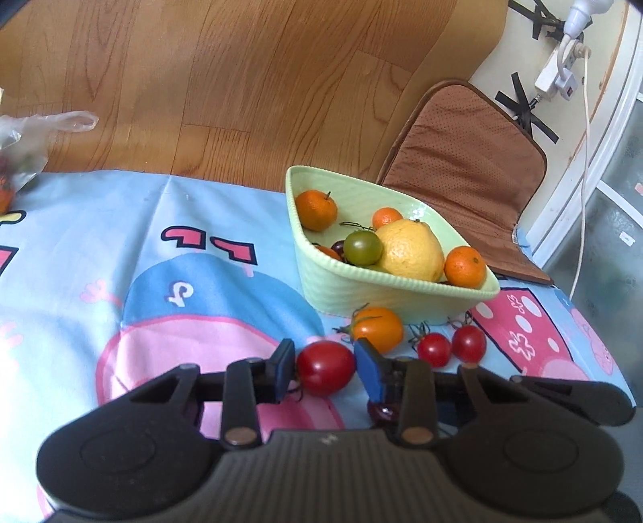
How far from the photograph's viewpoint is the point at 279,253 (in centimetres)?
24.1

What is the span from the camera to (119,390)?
10.9cm

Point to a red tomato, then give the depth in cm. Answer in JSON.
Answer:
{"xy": [326, 366], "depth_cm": 14.5}

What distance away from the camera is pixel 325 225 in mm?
271

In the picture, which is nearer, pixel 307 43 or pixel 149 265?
pixel 149 265

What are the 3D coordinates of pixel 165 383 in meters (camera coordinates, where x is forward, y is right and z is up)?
(0.079, -0.051, -0.033)

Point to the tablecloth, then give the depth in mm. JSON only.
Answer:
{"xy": [72, 257], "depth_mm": 150}

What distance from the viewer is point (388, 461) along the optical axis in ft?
0.161

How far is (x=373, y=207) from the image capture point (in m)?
0.318

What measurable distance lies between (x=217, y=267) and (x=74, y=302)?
0.102m

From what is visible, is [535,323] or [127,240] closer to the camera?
[127,240]

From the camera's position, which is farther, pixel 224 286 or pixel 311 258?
pixel 224 286

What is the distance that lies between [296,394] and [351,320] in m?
0.060

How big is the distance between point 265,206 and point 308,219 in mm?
60

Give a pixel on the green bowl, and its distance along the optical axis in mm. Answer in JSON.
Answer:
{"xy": [342, 285], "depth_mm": 174}

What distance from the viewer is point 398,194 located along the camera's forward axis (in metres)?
0.319

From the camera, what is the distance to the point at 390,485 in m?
0.043

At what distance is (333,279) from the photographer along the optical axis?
0.171 metres

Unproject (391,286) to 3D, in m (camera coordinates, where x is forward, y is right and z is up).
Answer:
(0.167, 0.035, -0.006)

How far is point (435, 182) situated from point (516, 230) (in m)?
0.297
